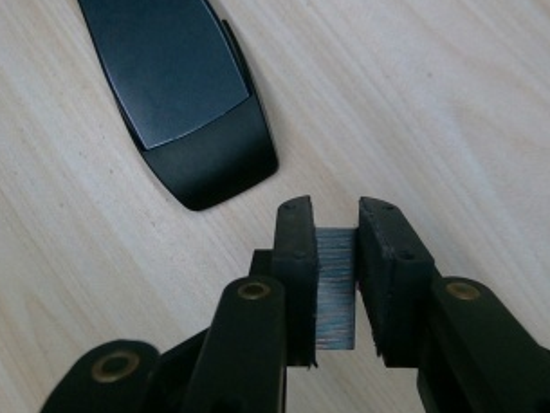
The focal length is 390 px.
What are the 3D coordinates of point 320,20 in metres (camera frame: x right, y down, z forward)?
(0.018, -0.073, 0.153)

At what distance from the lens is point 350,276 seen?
10.4 cm

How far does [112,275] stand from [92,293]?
1.1 centimetres

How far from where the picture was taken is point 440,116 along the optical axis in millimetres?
144

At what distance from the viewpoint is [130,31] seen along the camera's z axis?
146 millimetres

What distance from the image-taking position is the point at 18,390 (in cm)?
15.8

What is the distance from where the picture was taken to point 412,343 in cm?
7.6

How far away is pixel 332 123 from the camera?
0.149m

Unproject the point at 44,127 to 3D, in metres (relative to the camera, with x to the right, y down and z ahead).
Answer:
(-0.093, -0.032, 0.164)

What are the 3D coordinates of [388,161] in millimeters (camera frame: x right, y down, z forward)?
(43, -17, 146)

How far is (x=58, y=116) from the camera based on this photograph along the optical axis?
0.163m

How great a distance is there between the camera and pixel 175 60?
14.3cm

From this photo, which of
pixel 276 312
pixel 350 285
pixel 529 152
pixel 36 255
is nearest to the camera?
pixel 276 312

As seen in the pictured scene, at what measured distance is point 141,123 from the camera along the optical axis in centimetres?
14.4

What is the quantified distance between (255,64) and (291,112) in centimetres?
2.4

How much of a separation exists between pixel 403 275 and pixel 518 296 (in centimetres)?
9.3

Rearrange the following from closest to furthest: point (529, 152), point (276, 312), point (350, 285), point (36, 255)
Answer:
point (276, 312) → point (350, 285) → point (529, 152) → point (36, 255)

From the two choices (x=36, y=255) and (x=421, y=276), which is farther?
(x=36, y=255)

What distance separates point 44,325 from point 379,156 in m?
0.146

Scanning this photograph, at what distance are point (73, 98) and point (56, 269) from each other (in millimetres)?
69

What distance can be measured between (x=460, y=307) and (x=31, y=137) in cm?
16.9

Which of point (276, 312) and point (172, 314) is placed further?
point (172, 314)

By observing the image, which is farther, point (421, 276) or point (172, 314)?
point (172, 314)
